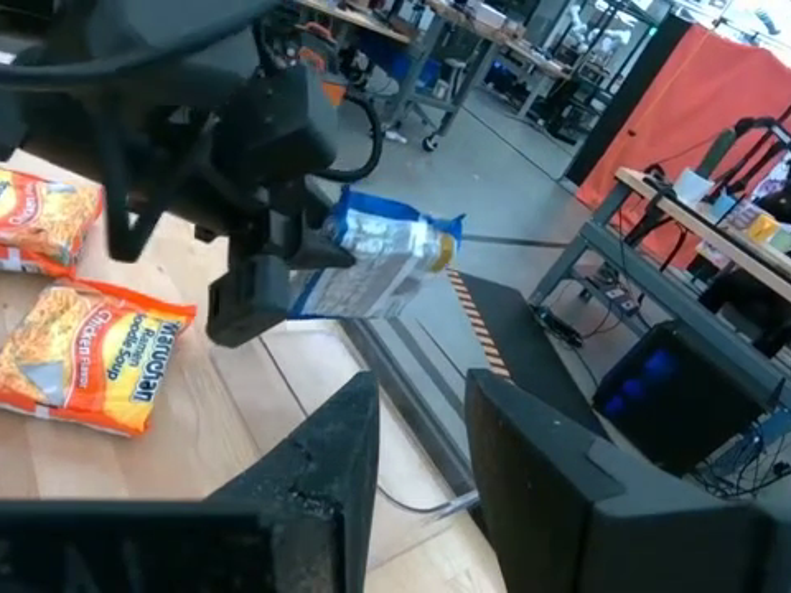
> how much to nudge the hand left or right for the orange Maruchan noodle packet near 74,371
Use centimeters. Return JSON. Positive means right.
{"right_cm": -20.6}
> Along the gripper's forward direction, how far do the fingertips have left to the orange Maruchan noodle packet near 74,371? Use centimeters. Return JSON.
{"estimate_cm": 21.5}
